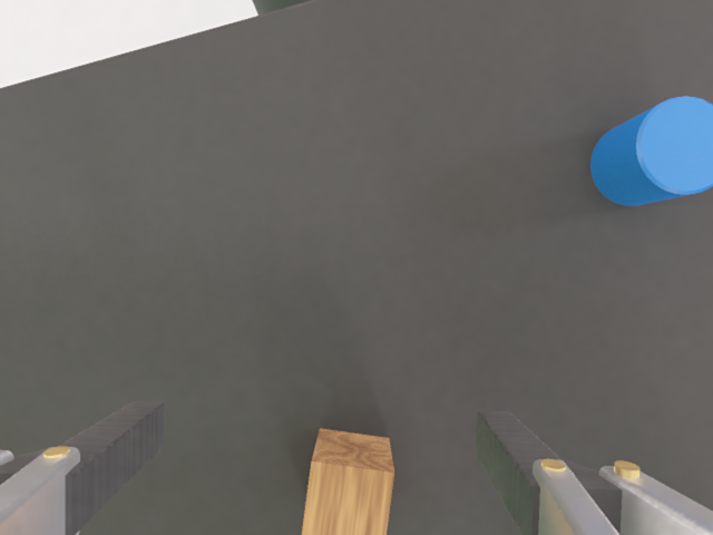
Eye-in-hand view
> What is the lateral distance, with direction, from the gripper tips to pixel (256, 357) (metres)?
0.024 metres left
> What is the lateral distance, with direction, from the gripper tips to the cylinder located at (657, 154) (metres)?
0.097 metres right
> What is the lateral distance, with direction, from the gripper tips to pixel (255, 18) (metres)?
0.025 metres left
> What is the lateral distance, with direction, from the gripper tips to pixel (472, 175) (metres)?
0.051 metres right
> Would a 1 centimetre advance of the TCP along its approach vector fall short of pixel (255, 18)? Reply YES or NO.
YES
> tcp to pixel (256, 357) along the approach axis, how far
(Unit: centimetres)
about 2.7 centimetres
